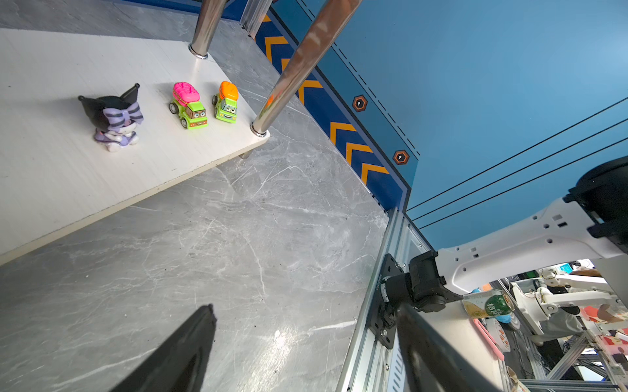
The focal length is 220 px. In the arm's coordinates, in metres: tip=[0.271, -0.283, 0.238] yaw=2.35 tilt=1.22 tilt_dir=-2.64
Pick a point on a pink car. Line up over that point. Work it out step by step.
Pink car: pixel (188, 105)
Where the gripper would land: (178, 354)
Gap right in the picture ~ -0.083 m (as if seen from straight overhead; perspective puts the point's pixel right of the landing spot)
Gap up in the picture ~ 0.233 m
Picture right, in the arm's axes = (cos(yaw), sin(yaw)) = (cos(2.35), sin(2.35)) = (-0.703, 0.711)
Picture up, in the arm's axes = (-sin(yaw), cos(yaw)) = (-0.711, -0.703)
Move = gap right * picture right + gap up * picture up = -0.083 * (-0.703, 0.711) + 0.233 * (-0.711, -0.703) = (-0.107, -0.223) m
Target = tip + move = (0.271, -0.283) + (-0.107, -0.223) = (0.164, -0.506) m
Length of the move = sqrt((-0.107)**2 + (-0.223)**2) = 0.247 m
Lined up before moving (within 0.02 m)? 0.247 >= 0.02, so no
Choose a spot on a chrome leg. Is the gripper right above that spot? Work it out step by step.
Chrome leg: pixel (292, 68)
Where the gripper would land: (178, 354)
Gap right in the picture ~ 0.007 m
Gap up in the picture ~ 0.284 m
Picture right, in the arm's axes = (cos(yaw), sin(yaw)) = (cos(2.35), sin(2.35)) = (-0.703, 0.711)
Picture up, in the arm's axes = (-sin(yaw), cos(yaw)) = (-0.711, -0.703)
Move = gap right * picture right + gap up * picture up = 0.007 * (-0.703, 0.711) + 0.284 * (-0.711, -0.703) = (-0.207, -0.195) m
Target = tip + move = (0.271, -0.283) + (-0.207, -0.195) = (0.064, -0.478) m
Length of the move = sqrt((-0.207)**2 + (-0.195)**2) = 0.284 m
Lined up (within 0.02 m)? 0.284 >= 0.02, so no
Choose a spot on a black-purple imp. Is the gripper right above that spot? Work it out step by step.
Black-purple imp: pixel (113, 118)
Where the gripper would land: (178, 354)
Gap right in the picture ~ -0.126 m
Gap up in the picture ~ 0.151 m
Picture right, in the arm's axes = (cos(yaw), sin(yaw)) = (cos(2.35), sin(2.35)) = (-0.703, 0.711)
Picture up, in the arm's axes = (-sin(yaw), cos(yaw)) = (-0.711, -0.703)
Move = gap right * picture right + gap up * picture up = -0.126 * (-0.703, 0.711) + 0.151 * (-0.711, -0.703) = (-0.019, -0.196) m
Target = tip + move = (0.271, -0.283) + (-0.019, -0.196) = (0.252, -0.479) m
Length of the move = sqrt((-0.019)**2 + (-0.196)**2) = 0.197 m
Lined up (within 0.02 m)? 0.197 >= 0.02, so no
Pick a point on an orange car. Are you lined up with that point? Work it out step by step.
Orange car: pixel (226, 101)
Where the gripper would land: (178, 354)
Gap right in the picture ~ -0.046 m (as if seen from straight overhead; perspective puts the point's pixel right of the landing spot)
Gap up in the picture ~ 0.275 m
Picture right, in the arm's axes = (cos(yaw), sin(yaw)) = (cos(2.35), sin(2.35)) = (-0.703, 0.711)
Picture up, in the arm's axes = (-sin(yaw), cos(yaw)) = (-0.711, -0.703)
Move = gap right * picture right + gap up * picture up = -0.046 * (-0.703, 0.711) + 0.275 * (-0.711, -0.703) = (-0.163, -0.226) m
Target = tip + move = (0.271, -0.283) + (-0.163, -0.226) = (0.108, -0.509) m
Length of the move = sqrt((-0.163)**2 + (-0.226)**2) = 0.279 m
Lined up (within 0.02 m)? 0.279 >= 0.02, so no
